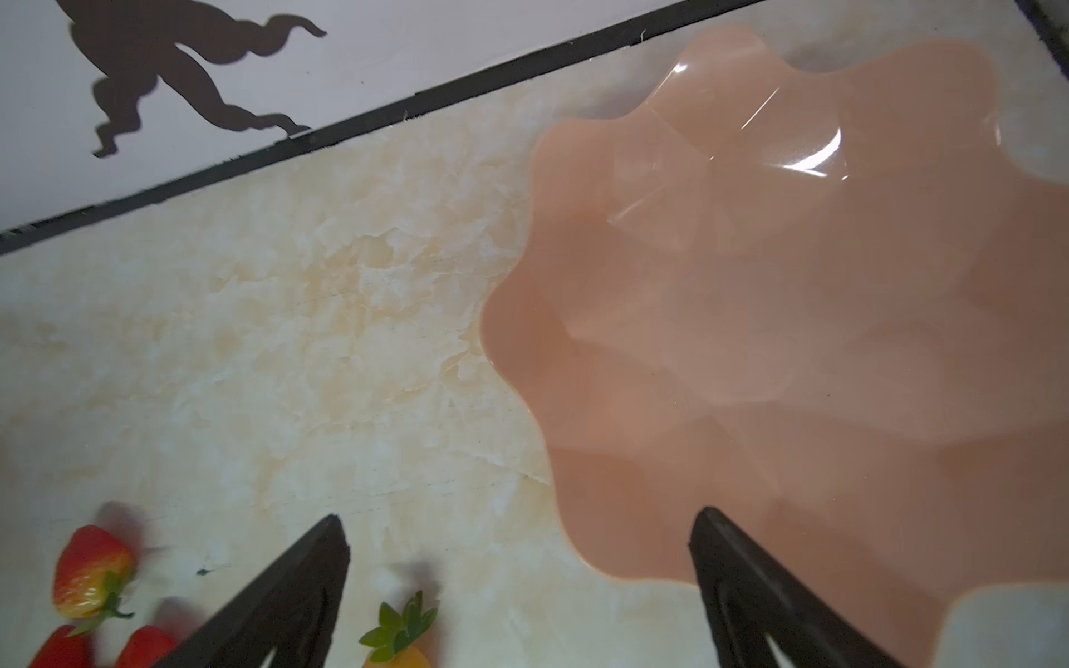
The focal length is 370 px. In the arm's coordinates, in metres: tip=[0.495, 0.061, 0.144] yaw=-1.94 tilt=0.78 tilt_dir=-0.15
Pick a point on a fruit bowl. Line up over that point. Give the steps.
Fruit bowl: pixel (777, 312)
Going straight down, the gripper lands at: (559, 498)
Offset right in the picture ≈ 0.123 m
Offset up in the picture ≈ 0.092 m
Picture right, in the arm's axes = (cos(yaw), sin(yaw)) = (cos(-1.94), sin(-1.94)) = (-0.361, -0.933)
Picture up, in the arm's axes = (-sin(yaw), cos(yaw)) = (0.933, -0.361)
Move = offset right * picture right + offset up * picture up = 0.123 * (-0.361, -0.933) + 0.092 * (0.933, -0.361) = (0.041, -0.148) m
Target = tip + move = (0.495, 0.061) + (0.041, -0.148) = (0.536, -0.087) m
Distance to move = sqrt(0.041^2 + (-0.148)^2) = 0.154 m
Lined up to begin with (within 0.02 m)? 0.154 >= 0.02, so no
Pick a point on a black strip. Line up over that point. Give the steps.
Black strip: pixel (525, 65)
Going straight down, the gripper lands at: (559, 498)
Offset right in the picture ≈ -0.029 m
Offset up in the picture ≈ 0.306 m
Picture right, in the arm's axes = (cos(yaw), sin(yaw)) = (cos(-1.94), sin(-1.94)) = (-0.361, -0.933)
Picture up, in the arm's axes = (-sin(yaw), cos(yaw)) = (0.933, -0.361)
Move = offset right * picture right + offset up * picture up = -0.029 * (-0.361, -0.933) + 0.306 * (0.933, -0.361) = (0.296, -0.083) m
Target = tip + move = (0.495, 0.061) + (0.296, -0.083) = (0.791, -0.022) m
Distance to move = sqrt(0.296^2 + (-0.083)^2) = 0.307 m
Lined up to begin with (within 0.02 m)? 0.307 >= 0.02, so no
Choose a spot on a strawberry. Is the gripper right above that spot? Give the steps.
Strawberry: pixel (150, 643)
Going straight down, the gripper lands at: (559, 498)
Offset right in the picture ≈ -0.267 m
Offset up in the picture ≈ -0.095 m
Picture right, in the arm's axes = (cos(yaw), sin(yaw)) = (cos(-1.94), sin(-1.94)) = (-0.361, -0.933)
Picture up, in the arm's axes = (-sin(yaw), cos(yaw)) = (0.933, -0.361)
Move = offset right * picture right + offset up * picture up = -0.267 * (-0.361, -0.933) + (-0.095) * (0.933, -0.361) = (0.008, 0.283) m
Target = tip + move = (0.495, 0.061) + (0.008, 0.283) = (0.503, 0.344) m
Distance to move = sqrt(0.008^2 + 0.283^2) = 0.283 m
Lined up (within 0.02 m)? 0.283 >= 0.02, so no
